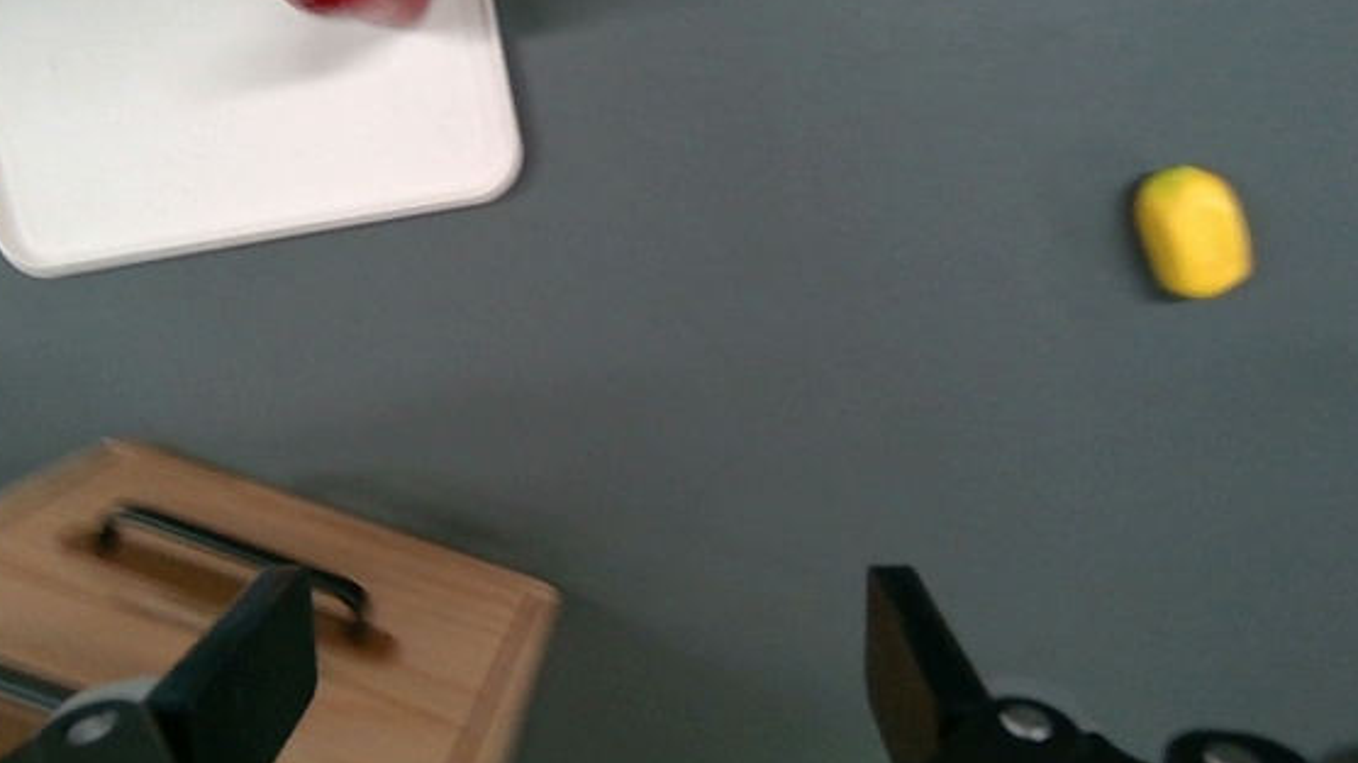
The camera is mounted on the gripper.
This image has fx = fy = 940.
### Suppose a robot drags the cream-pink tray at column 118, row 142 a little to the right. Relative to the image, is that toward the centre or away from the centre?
Toward the centre.

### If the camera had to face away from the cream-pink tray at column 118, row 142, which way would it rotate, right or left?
Right.

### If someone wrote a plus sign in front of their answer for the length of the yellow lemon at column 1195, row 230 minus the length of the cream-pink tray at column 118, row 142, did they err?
Yes.

